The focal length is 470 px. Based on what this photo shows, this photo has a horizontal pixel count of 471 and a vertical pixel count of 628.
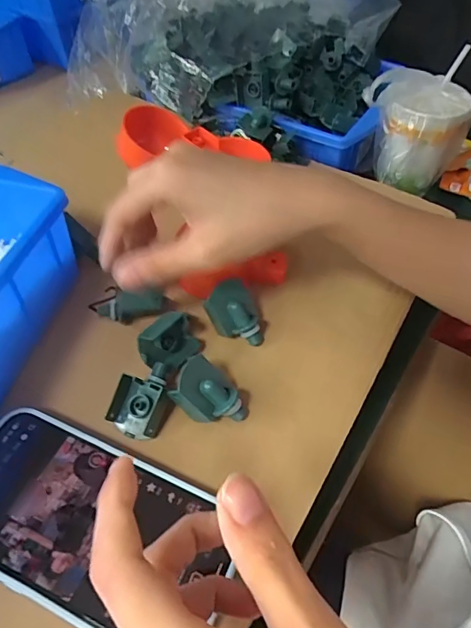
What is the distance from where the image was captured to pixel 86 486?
242mm

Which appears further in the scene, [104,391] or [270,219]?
[104,391]

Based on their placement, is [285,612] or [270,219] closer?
[285,612]

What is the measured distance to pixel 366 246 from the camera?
26.9 centimetres

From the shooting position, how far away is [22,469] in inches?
9.71

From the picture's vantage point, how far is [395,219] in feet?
0.875

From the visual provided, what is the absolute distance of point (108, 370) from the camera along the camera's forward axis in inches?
11.75

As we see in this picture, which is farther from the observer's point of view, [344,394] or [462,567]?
[462,567]

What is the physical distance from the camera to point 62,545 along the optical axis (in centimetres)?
22.5

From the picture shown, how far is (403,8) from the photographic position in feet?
1.844

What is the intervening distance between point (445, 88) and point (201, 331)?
0.302 meters

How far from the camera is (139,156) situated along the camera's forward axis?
0.380 meters

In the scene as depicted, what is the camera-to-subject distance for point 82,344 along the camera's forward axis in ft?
1.029

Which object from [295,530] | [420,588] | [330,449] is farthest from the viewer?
[420,588]

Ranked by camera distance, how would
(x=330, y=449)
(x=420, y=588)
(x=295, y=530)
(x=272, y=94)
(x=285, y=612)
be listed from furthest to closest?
(x=272, y=94), (x=420, y=588), (x=330, y=449), (x=295, y=530), (x=285, y=612)

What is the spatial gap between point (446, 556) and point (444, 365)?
16.7cm

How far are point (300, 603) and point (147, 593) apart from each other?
43 millimetres

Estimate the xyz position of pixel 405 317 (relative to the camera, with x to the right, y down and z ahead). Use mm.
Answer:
(118, 2, 324)

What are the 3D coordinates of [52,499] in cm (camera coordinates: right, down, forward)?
(-9.3, 9.4, 23.7)

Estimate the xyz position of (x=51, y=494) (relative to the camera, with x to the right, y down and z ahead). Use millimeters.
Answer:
(-94, 92, 239)

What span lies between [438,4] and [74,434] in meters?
0.621

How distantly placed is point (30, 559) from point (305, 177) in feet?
0.772

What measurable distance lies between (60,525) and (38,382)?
0.325 ft
